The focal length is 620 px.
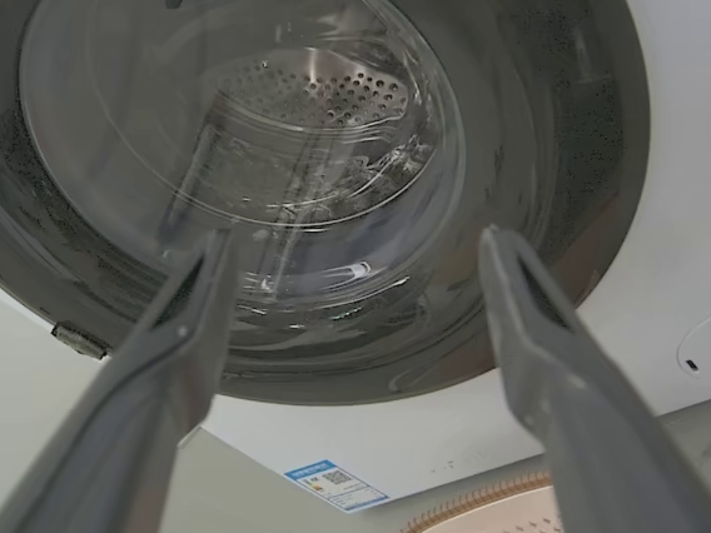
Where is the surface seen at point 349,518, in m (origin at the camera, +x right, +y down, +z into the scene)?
(-0.008, 0.333, 0.850)

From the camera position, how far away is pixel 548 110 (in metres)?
0.342

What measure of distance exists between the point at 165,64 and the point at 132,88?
34 millimetres

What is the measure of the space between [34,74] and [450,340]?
0.354 m

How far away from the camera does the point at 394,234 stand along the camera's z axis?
1.593 ft

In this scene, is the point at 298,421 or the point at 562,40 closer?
the point at 562,40

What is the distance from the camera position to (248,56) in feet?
1.374

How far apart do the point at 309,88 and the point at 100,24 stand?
144mm

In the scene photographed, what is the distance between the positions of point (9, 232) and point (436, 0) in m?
0.366

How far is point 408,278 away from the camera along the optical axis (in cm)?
48.4

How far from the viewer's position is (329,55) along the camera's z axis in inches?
16.36

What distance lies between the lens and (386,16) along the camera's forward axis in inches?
13.99

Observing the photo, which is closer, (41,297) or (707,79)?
(707,79)

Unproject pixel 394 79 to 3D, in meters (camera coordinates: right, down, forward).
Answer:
(0.027, -0.131, 0.421)

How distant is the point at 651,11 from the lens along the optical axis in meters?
0.332

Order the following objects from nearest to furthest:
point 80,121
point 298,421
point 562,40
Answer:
point 562,40, point 80,121, point 298,421

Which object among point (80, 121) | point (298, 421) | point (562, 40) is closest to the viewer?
point (562, 40)

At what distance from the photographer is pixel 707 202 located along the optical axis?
0.426m

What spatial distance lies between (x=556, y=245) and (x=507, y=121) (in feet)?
0.313

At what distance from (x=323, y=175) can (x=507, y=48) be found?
0.663 ft

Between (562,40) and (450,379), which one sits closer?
(562,40)

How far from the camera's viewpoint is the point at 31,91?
1.337ft

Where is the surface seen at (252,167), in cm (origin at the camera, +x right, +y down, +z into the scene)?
(-8.3, -8.0, 49.0)
